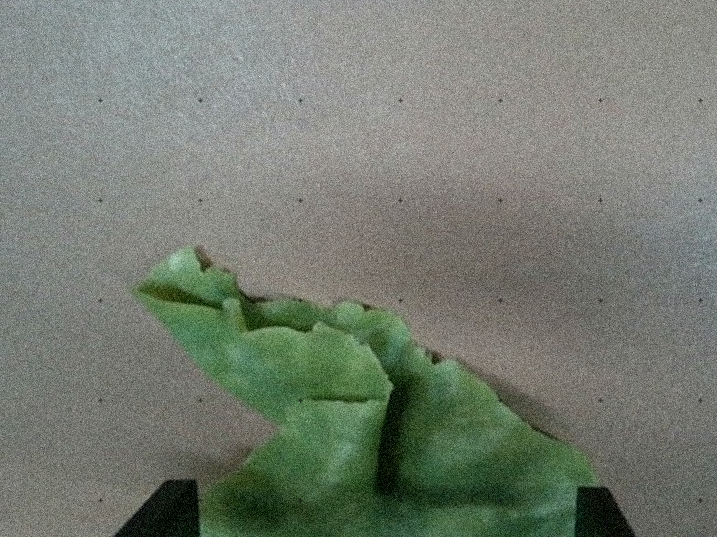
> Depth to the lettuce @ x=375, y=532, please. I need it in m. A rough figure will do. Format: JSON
{"value_m": 0.17}
